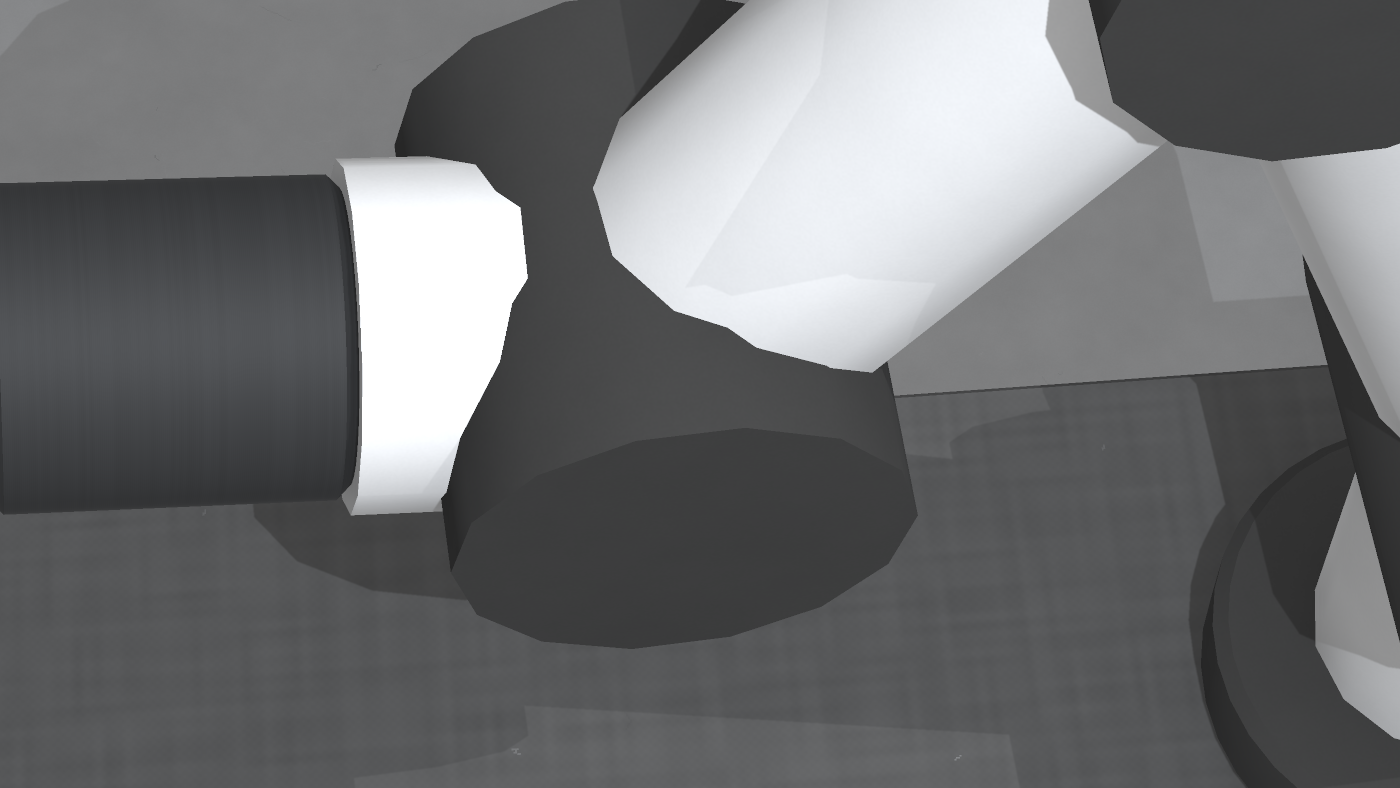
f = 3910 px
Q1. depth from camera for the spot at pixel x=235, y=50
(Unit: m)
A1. 2.20 metres

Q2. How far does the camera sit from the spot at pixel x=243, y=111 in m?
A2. 2.18 metres

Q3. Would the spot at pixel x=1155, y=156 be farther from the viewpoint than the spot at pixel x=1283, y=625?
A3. yes

